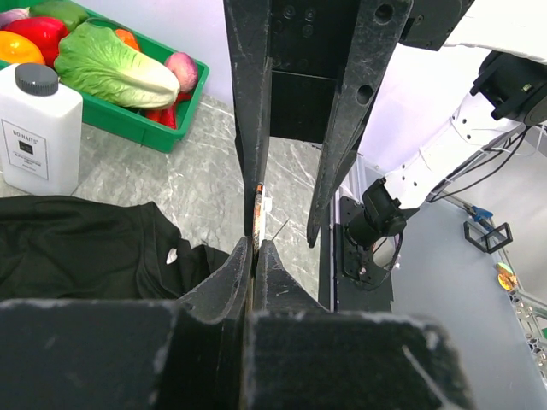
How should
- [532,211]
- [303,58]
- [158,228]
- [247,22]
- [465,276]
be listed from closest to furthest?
1. [247,22]
2. [303,58]
3. [158,228]
4. [465,276]
5. [532,211]

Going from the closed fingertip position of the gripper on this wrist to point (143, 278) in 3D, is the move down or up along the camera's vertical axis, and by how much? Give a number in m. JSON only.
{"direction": "down", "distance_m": 0.073}

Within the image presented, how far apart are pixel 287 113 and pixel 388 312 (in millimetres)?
498

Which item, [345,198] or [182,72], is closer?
[182,72]

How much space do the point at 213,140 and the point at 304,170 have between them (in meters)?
0.210

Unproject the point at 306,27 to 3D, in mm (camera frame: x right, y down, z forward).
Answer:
(17, -87, 161)

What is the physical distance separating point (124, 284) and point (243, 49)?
356mm

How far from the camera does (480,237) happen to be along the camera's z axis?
2.981 ft

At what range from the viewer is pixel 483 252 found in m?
0.873

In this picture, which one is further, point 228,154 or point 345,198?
point 345,198

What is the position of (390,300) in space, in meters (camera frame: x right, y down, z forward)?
(0.216, 0.171, 0.611)

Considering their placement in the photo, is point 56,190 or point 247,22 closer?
point 247,22

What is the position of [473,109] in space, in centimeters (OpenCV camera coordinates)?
(26.1, -12.7, 43.1)

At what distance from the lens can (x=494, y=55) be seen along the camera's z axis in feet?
1.333

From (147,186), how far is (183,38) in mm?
369

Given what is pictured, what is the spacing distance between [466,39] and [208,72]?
519 millimetres

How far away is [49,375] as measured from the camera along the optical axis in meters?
0.030

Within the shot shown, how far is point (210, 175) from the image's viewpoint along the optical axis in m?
0.600

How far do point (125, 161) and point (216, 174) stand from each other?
6.10 inches

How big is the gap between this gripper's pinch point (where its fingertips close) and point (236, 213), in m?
0.430

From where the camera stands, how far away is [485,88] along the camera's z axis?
417mm

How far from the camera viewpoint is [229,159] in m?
0.649

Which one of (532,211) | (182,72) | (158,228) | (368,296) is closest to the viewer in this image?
(158,228)

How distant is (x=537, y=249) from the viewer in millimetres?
1116

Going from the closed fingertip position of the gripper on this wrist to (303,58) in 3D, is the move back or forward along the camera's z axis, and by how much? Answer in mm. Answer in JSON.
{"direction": "forward", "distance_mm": 25}

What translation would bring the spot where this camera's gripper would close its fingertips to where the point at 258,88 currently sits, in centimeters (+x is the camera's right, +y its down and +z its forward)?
(-0.1, -7.4, 1.0)

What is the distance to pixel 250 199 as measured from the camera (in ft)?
0.556
